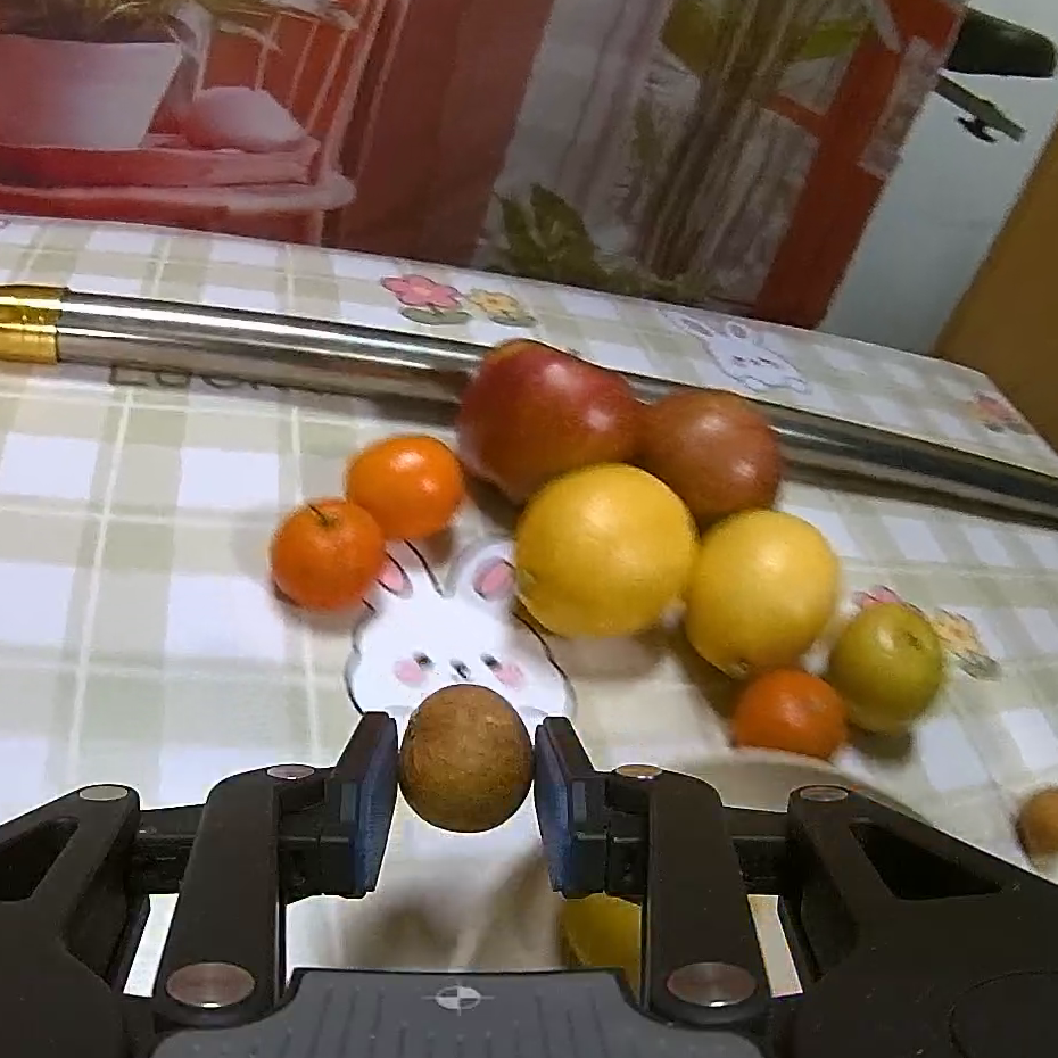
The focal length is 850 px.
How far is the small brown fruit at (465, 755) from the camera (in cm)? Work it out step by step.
Physical size ≈ 2.6 cm
Opposite edges: (465, 685), (465, 832)
Apparent size = 832 - 685 = 147 px
Depth = focal length · physical size / apparent size = 850 · 2.6 / 147 = 15.0 cm
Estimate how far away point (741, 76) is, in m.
0.61
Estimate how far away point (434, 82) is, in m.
0.57
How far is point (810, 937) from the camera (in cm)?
7.9
